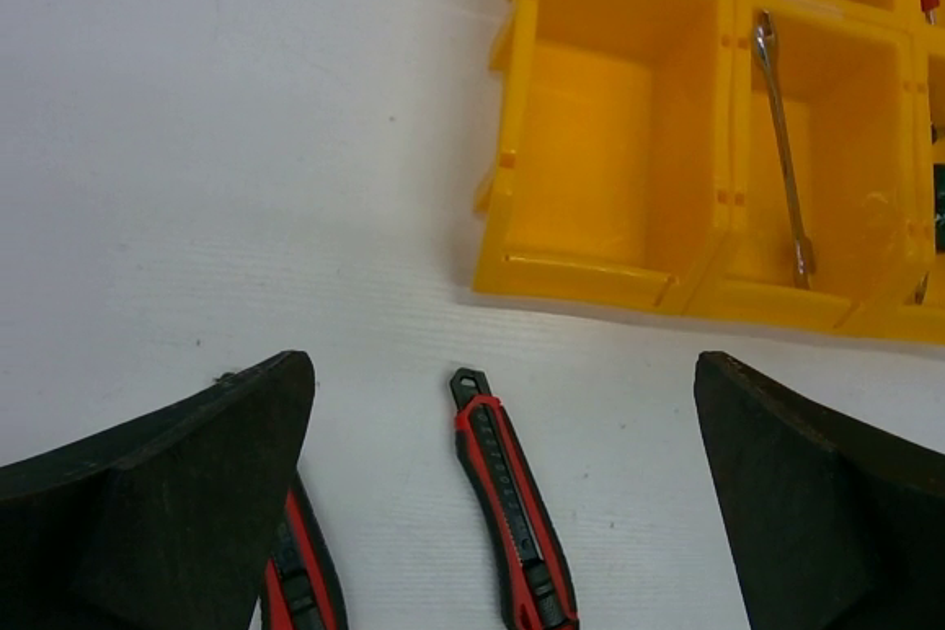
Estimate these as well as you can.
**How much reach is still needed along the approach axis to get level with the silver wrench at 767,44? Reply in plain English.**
Estimated 10.3 inches.

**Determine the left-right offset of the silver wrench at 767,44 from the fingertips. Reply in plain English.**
About 5.7 inches right, I think.

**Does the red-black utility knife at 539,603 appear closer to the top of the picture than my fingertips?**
No.

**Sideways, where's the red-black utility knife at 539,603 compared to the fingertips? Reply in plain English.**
For the red-black utility knife at 539,603: 0.5 inches right.

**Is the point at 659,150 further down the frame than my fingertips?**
No.

